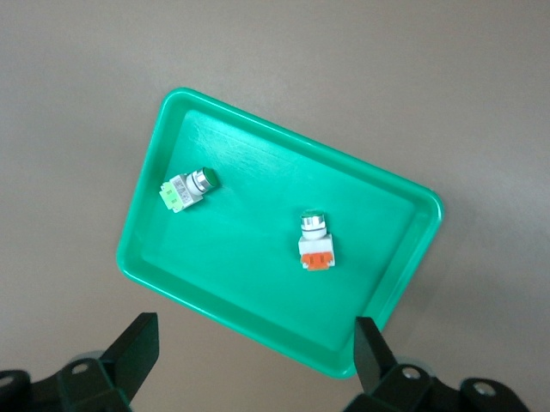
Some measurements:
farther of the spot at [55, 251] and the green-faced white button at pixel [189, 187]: The spot at [55, 251].
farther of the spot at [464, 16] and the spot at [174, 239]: The spot at [174, 239].
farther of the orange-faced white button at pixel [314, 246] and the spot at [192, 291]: The spot at [192, 291].
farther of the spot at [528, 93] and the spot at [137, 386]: The spot at [528, 93].
